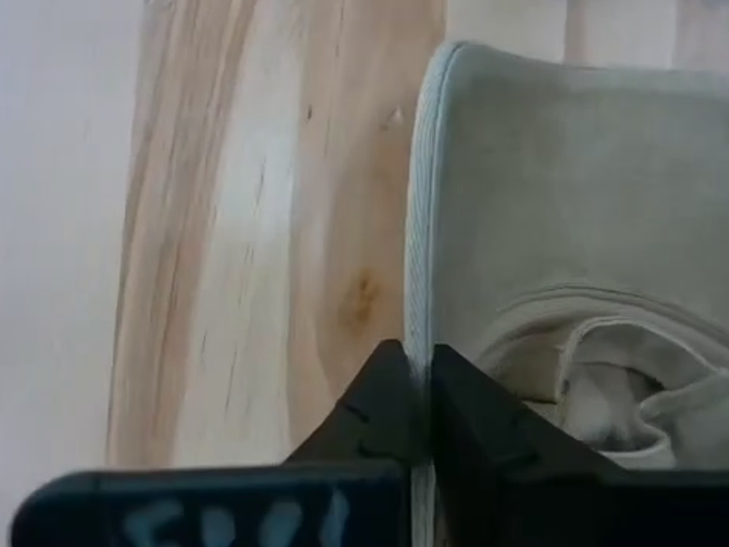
### If I'm looking through this camera, how far away is the spot at pixel (607, 303)?
14.6 cm

### Which is nearer in depth, the spot at pixel (457, 492) or the spot at pixel (559, 275)?
the spot at pixel (457, 492)

### Find the distance between the spot at pixel (617, 104) and the camera.
15.6 cm

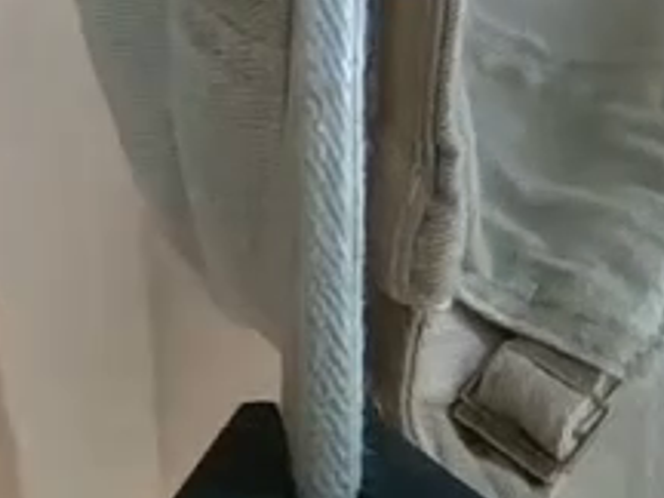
### If I'm looking through this camera, how far away is the spot at pixel (102, 453)?
23.5 cm

### Which is nearer in depth, the spot at pixel (302, 84) or the spot at pixel (75, 312)?
the spot at pixel (302, 84)

### Find the distance between the spot at pixel (330, 109) and the camera.
8.9 cm

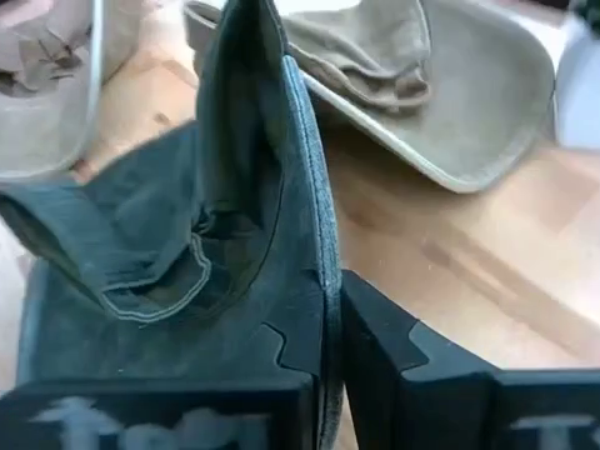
### If I'm looking through this camera, how far away is the spot at pixel (555, 276)?
19.0 cm

### Which is nearer in depth, the spot at pixel (249, 156) or the spot at pixel (586, 235)?
the spot at pixel (249, 156)

### Find the distance between the spot at pixel (583, 266) and the camera.
19.1 cm

